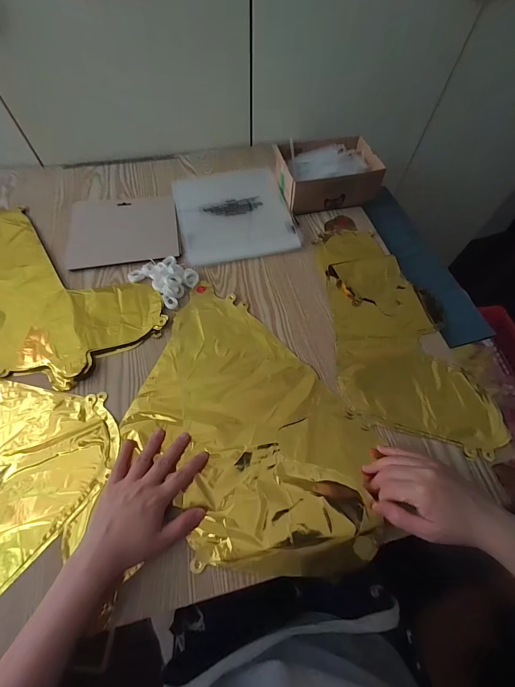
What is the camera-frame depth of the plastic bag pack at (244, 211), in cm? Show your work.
Edge pixels: (179, 229), (289, 210)
Real span across the view ≈ 21.4 cm
Span in pixels = √((289 − 179)² + (229 − 210)²) = 112 px
Focal length ≈ 300 px
Distance from the camera = focal length × real span / span in pixels = 300 × 21.4 / 112 = 57.3 cm
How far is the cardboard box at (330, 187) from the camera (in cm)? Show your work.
Edge pixels: (275, 171), (386, 171)
Real span across the view ≈ 22.0 cm
Span in pixels = 386 − 275 = 111 px
Distance from the camera = focal length × real span / span in pixels = 300 × 22.0 / 111 = 59.5 cm
